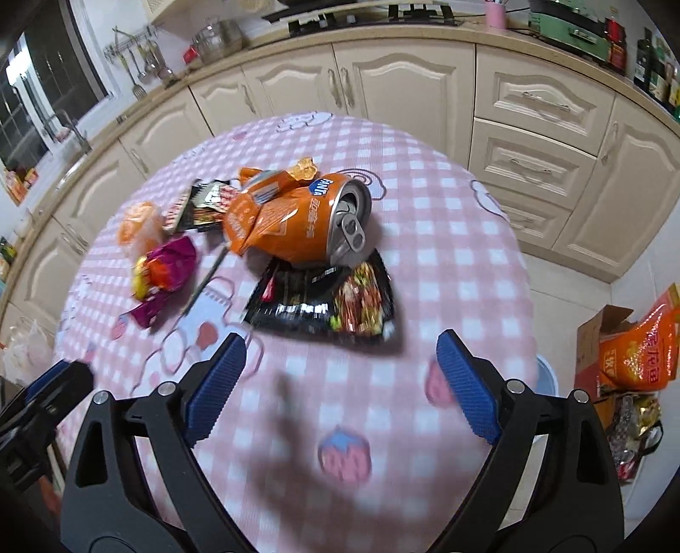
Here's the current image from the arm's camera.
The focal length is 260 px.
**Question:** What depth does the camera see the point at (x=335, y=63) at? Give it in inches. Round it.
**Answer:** 25 inches

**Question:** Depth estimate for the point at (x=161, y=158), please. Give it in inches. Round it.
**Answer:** 37 inches

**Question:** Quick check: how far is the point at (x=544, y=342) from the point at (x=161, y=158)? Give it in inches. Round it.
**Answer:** 68 inches

